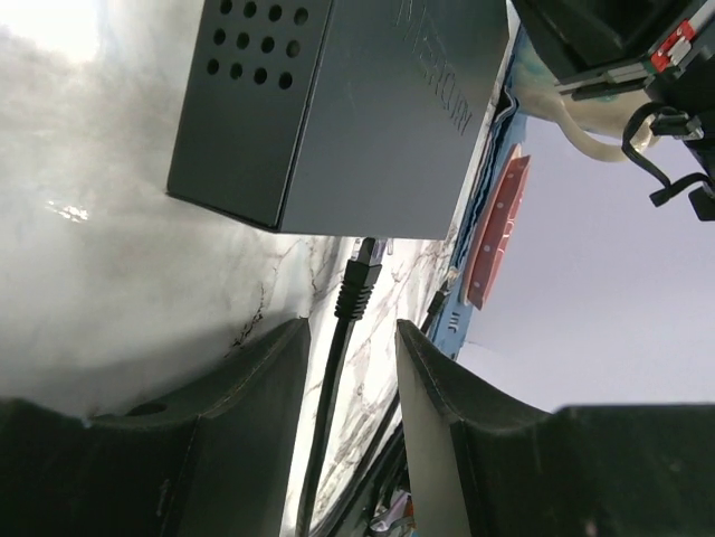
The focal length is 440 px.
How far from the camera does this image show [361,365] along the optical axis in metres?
0.245

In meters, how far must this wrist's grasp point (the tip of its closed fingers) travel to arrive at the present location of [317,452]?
0.066

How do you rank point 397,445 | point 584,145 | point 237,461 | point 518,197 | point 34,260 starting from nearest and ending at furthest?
point 34,260 < point 237,461 < point 584,145 < point 397,445 < point 518,197

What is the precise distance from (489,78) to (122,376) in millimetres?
167

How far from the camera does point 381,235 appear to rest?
0.120m

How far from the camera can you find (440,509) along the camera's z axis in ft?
0.227

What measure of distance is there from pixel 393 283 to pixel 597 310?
1.849ft

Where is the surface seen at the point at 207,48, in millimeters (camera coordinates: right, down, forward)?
(-26, -38, 74)

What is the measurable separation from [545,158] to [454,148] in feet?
1.924

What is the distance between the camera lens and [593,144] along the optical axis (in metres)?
0.364

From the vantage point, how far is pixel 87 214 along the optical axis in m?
0.067

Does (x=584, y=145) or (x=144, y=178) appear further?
(x=584, y=145)

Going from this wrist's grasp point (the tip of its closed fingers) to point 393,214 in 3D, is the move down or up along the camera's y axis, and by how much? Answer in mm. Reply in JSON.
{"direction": "up", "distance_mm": 35}

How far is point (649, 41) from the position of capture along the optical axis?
0.567ft

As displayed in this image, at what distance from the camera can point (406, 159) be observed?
118 millimetres

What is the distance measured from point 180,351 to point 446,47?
10.4 centimetres

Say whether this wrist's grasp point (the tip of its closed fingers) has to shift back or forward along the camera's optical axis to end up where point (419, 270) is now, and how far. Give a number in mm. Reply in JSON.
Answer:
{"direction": "forward", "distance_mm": 159}

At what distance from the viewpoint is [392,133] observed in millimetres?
103

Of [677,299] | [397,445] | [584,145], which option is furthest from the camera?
[677,299]

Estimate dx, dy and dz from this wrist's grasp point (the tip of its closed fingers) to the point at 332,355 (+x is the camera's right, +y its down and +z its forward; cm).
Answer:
(-0.4, 1.1, 1.4)

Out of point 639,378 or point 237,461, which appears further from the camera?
point 639,378

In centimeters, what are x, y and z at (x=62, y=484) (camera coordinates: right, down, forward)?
(-2.7, 1.9, 4.0)

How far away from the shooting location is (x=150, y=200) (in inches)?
3.04

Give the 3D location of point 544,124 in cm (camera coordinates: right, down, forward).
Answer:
(28.2, -22.8, 66.6)

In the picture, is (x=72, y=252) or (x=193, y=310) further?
(x=193, y=310)

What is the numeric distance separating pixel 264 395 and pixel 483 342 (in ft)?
2.350
